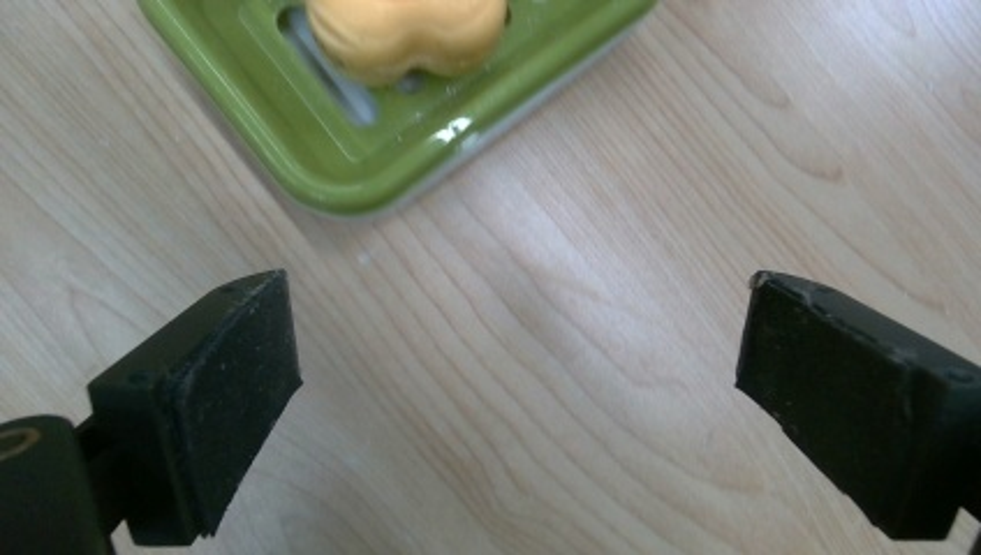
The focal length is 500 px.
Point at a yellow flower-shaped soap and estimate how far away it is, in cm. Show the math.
Location: (387, 38)
Opposite edges: (320, 42), (496, 42)
Size in pixels = 496 - 320 = 176 px
Real size ≈ 4.8 cm
Distance = focal length × real size / size in pixels = 500 × 4.8 / 176 = 13.6 cm
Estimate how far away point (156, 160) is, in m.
0.15
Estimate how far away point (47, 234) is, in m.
0.15
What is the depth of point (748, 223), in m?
0.18
